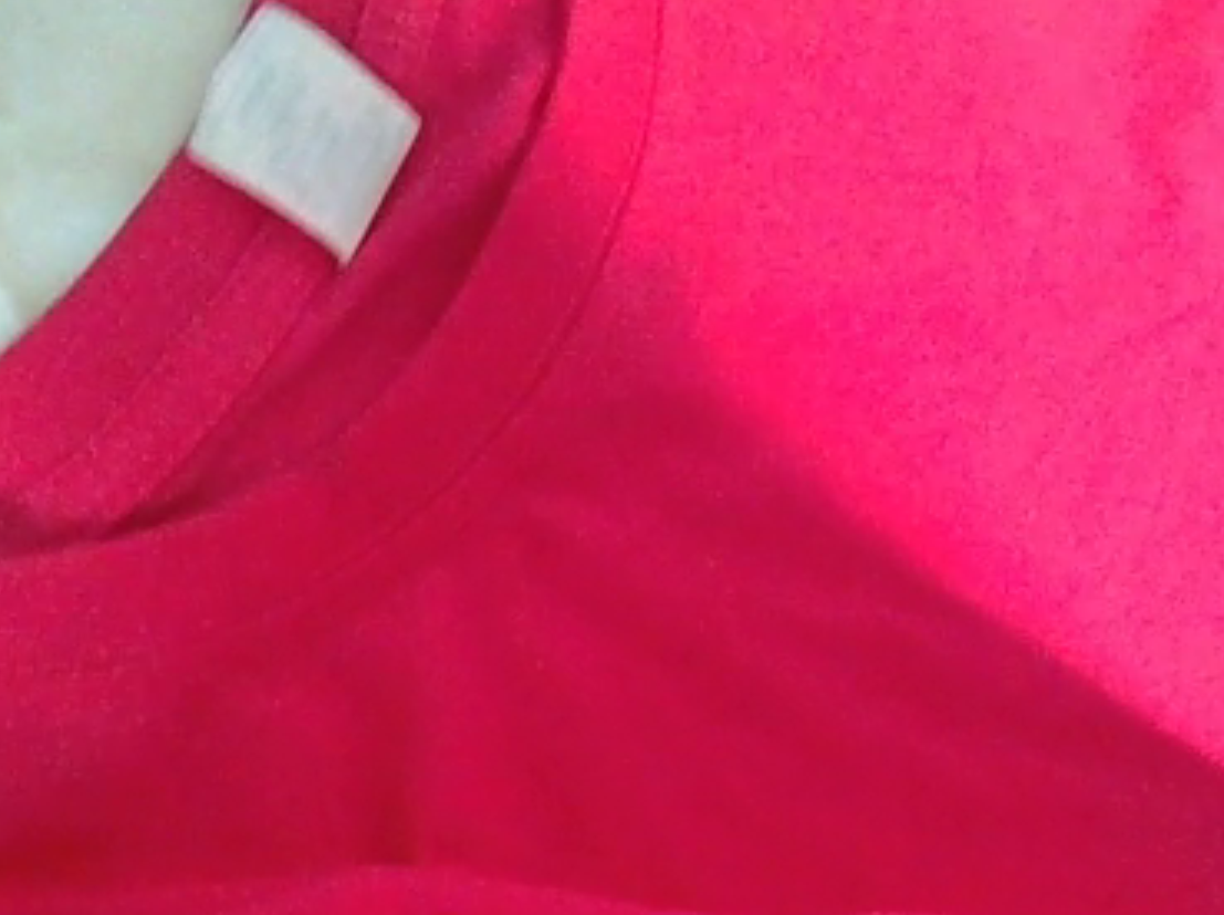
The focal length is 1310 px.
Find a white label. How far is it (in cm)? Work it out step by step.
Position in the image: (296, 127)
Edges: (259, 197), (353, 60)
Apparent size = √((353 − 259)² + (197 − 60)²) = 166 px
Physical size ≈ 2.6 cm
Depth = focal length × physical size ÷ apparent size = 1310 × 2.6 ÷ 166 = 20.5 cm
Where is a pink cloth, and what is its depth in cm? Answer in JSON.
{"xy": [1020, 386], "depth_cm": 26.6}
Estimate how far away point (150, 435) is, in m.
0.189
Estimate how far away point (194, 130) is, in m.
0.190
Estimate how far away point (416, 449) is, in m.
0.207
